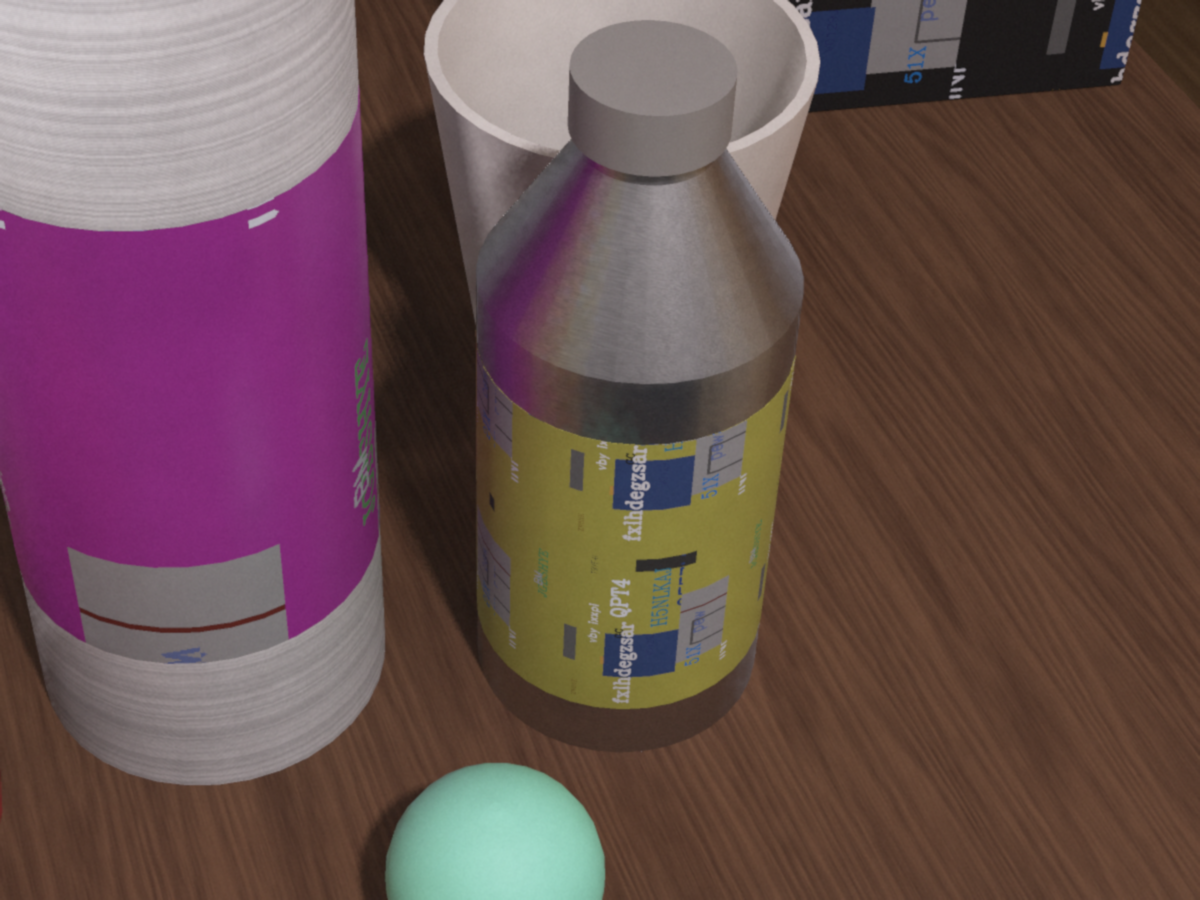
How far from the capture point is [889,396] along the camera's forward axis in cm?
55.8

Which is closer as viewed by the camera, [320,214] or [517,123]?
[320,214]

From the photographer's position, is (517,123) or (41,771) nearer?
(41,771)

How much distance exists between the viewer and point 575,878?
0.41 meters

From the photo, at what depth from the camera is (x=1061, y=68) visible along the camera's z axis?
65.3cm

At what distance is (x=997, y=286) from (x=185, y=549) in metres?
0.27

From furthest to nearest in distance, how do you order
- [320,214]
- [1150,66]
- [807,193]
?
[1150,66]
[807,193]
[320,214]

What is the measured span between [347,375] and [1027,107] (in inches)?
12.32

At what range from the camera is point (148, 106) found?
34.1 centimetres

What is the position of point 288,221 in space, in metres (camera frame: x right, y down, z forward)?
(-0.053, -0.039, 0.371)

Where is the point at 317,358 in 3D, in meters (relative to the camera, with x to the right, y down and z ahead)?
(-0.052, -0.017, 0.398)

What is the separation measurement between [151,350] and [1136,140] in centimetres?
36.5

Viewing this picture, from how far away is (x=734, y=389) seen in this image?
40.5 centimetres

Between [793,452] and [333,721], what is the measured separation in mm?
142

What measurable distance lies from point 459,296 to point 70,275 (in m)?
0.22

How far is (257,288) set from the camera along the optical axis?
0.38 metres

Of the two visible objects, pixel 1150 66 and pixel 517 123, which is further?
pixel 1150 66

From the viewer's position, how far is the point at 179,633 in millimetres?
427

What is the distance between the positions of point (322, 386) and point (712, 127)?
8.7cm

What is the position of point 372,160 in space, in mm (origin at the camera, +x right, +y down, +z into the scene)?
(-65, -83, 622)

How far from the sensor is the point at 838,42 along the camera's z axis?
24.81 inches

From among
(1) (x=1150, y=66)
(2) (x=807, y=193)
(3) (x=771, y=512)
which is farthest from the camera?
(1) (x=1150, y=66)

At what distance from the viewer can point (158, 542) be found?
1.342 feet
